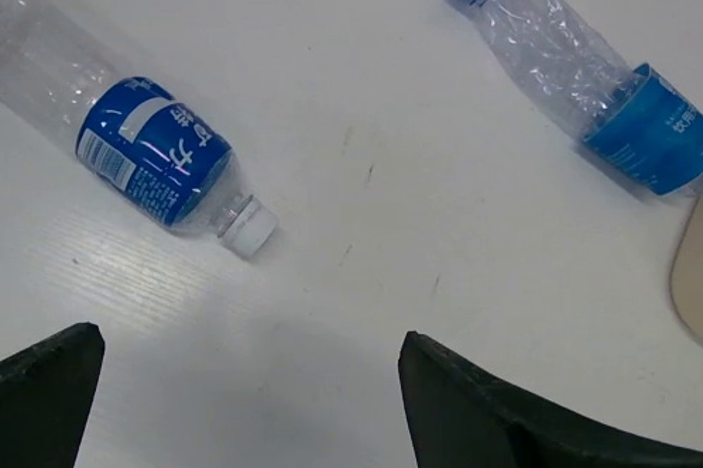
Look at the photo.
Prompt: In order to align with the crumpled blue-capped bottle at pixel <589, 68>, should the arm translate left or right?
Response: Hmm, right.

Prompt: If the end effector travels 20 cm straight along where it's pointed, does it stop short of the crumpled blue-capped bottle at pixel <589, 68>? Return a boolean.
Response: True

